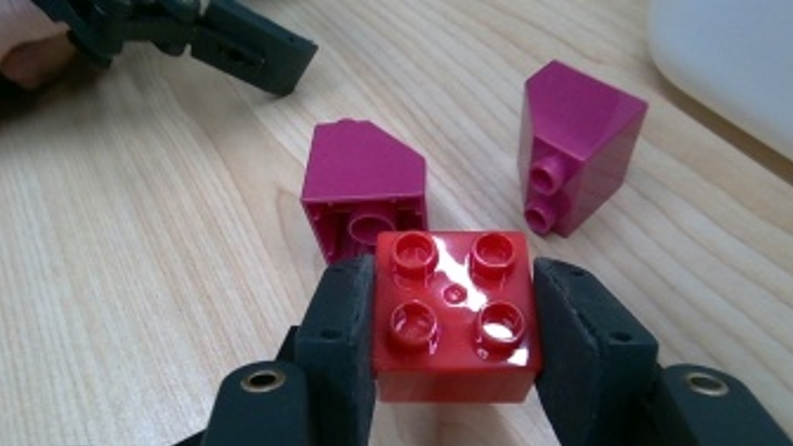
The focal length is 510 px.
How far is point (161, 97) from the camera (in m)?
0.212
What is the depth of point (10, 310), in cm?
16.0
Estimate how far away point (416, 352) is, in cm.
9.1
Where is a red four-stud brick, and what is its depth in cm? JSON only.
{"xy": [456, 319], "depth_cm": 9.6}
